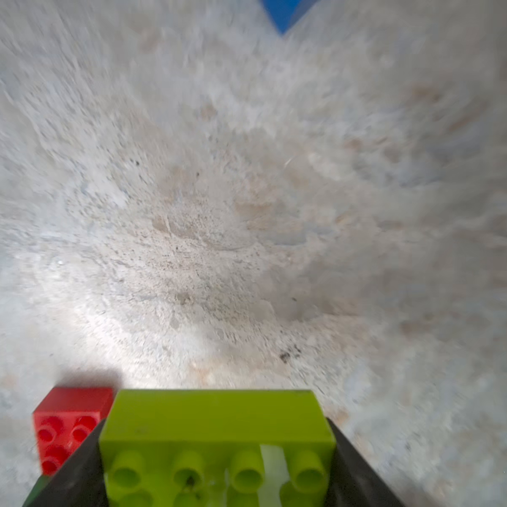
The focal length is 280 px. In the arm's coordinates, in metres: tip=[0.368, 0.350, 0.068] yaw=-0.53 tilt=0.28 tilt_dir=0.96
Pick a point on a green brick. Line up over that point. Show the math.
Green brick: pixel (193, 448)
Going straight down, the gripper lands at: (213, 429)
Offset right in the image ≈ -0.006 m
Offset up in the image ≈ 0.014 m, after correcting for the viewing angle (in raw pixels, the point is below the landing spot)
Image right, in the arm's axes = (cos(yaw), sin(yaw)) = (cos(-0.53), sin(-0.53)) = (0.863, -0.506)
Image up, in the arm's axes = (-sin(yaw), cos(yaw)) = (0.506, 0.863)
Move = offset right × image right + offset up × image up = -0.006 × (0.863, -0.506) + 0.014 × (0.506, 0.863) = (0.002, 0.015) m
Target = tip + move = (0.368, 0.350) + (0.002, 0.015) = (0.370, 0.365) m
Distance to move = √(0.002² + 0.015²) = 0.015 m
Lined up before moving (within 0.02 m)? 0.015 < 0.02, so yes
